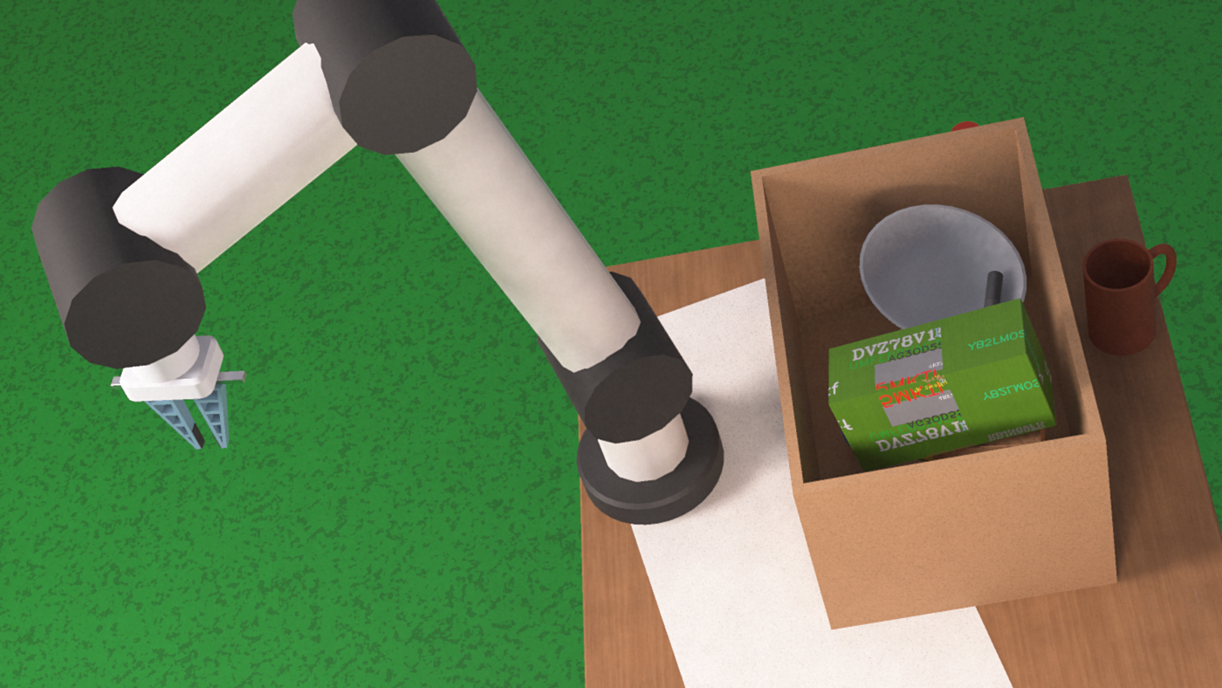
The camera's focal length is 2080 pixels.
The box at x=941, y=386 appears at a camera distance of 174 centimetres.
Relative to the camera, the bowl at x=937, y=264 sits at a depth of 196 centimetres.
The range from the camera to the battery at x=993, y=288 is 192 centimetres.
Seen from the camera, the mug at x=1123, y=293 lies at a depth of 196 centimetres.
